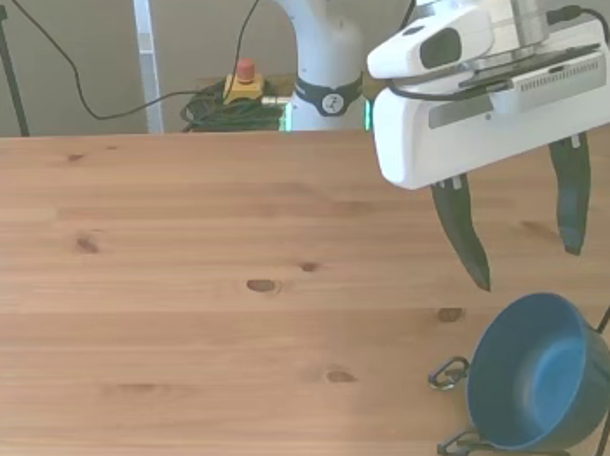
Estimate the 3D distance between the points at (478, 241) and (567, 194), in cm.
8.5
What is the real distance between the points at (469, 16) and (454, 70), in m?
0.038
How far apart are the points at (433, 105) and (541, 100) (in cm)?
8.9
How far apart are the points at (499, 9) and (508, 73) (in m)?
0.048
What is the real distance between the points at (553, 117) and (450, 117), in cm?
8.7
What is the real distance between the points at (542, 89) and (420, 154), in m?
0.110
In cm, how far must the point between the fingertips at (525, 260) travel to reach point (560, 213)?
4.8
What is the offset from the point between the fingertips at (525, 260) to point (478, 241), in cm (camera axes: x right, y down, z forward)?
-4.7, -1.8, -2.6
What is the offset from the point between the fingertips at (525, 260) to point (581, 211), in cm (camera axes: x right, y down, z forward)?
4.1, -3.9, -0.6
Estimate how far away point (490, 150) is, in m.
0.509
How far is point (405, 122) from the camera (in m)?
0.483
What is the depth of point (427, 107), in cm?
49.5
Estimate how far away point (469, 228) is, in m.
0.521
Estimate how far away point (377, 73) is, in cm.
50.6
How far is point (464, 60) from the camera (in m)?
0.477
